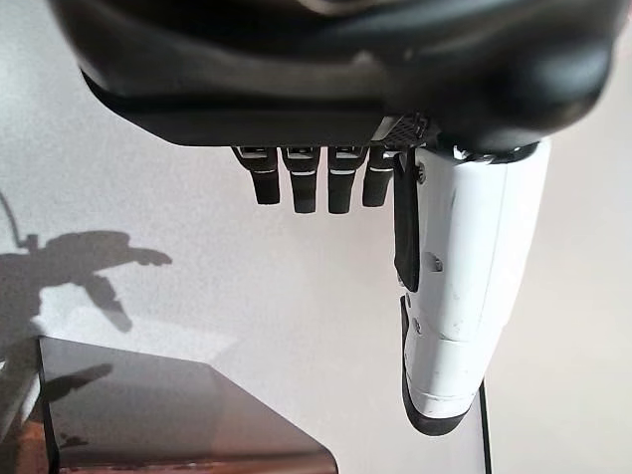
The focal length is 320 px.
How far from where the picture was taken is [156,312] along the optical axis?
585 millimetres

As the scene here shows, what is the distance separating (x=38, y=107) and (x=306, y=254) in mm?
612

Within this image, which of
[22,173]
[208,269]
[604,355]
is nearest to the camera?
[22,173]

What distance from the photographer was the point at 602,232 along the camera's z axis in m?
1.21

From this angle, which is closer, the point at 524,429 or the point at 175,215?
the point at 175,215

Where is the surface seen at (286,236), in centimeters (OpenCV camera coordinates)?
(-7.8, -0.1, 84.9)

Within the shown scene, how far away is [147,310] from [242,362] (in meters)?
0.23

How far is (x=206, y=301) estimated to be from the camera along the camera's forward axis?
2.153 feet

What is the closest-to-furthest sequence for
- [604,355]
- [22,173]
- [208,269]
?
[22,173] → [208,269] → [604,355]

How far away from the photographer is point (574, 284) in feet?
4.05

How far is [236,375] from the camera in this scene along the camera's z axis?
0.68 metres

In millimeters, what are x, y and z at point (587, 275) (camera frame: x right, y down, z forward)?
(1057, 149, 1225)

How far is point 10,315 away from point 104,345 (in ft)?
0.41

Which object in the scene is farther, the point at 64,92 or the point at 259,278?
the point at 259,278

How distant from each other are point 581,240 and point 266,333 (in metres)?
1.26

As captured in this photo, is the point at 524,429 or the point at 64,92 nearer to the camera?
the point at 64,92

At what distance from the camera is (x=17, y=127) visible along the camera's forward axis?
1.581 ft

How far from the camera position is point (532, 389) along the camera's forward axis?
127.6cm

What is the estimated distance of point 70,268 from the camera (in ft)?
1.65

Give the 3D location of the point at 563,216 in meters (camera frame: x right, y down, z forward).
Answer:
(0.965, -0.080, 1.228)

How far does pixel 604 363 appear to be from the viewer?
1220mm

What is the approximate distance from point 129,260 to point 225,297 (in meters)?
0.20

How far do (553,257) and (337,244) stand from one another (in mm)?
900
